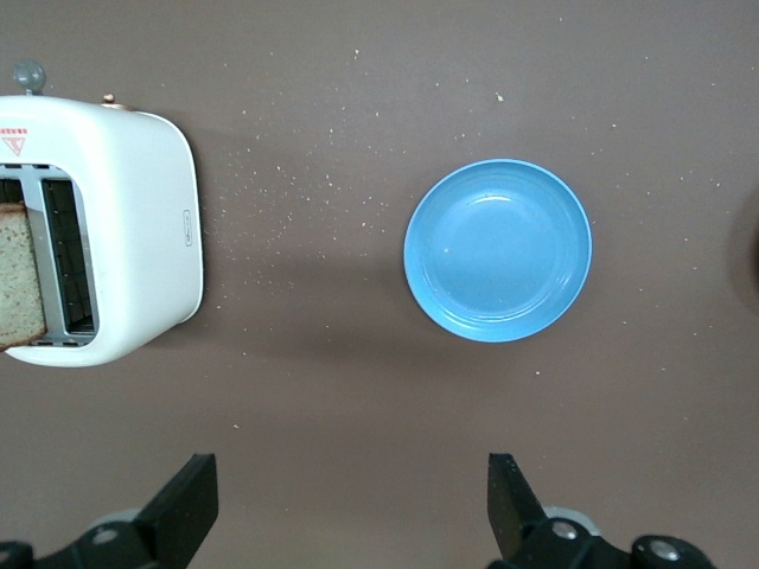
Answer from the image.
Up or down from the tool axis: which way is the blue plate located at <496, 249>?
Up

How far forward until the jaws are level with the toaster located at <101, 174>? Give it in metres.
0.201 m

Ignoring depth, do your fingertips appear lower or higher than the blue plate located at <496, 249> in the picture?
Lower

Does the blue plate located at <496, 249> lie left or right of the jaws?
Right

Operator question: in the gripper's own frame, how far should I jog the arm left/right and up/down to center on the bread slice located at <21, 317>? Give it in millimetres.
Left by 278 mm and up by 23 mm

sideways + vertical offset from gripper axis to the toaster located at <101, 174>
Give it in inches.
Left by 8.2 in and up by 5.3 in

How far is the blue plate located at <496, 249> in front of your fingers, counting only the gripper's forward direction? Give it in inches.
13.7 in

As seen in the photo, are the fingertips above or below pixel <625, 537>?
Above

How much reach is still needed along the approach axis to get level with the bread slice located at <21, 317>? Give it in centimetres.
20.1 cm

